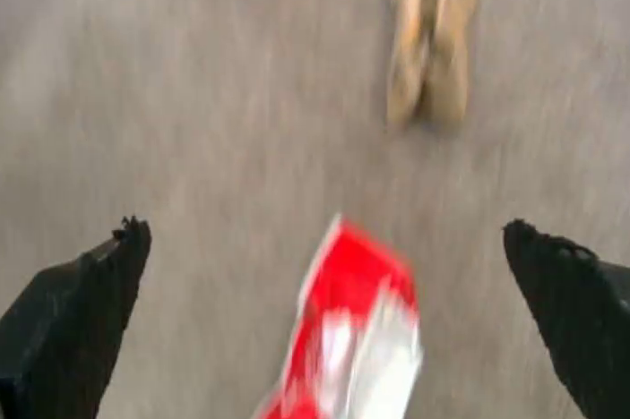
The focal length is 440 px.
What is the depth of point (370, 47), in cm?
42.0
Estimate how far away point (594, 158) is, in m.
0.358
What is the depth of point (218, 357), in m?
0.337
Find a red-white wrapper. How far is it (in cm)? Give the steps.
Pixel: (336, 380)
Edges: (285, 358), (407, 406)
Size in pixels = √((407 - 285)² + (406 - 358)²) = 131 px
True size ≈ 9.0 cm
Distance = focal length × true size / size in pixels = 440 × 9.0 / 131 = 30.2 cm
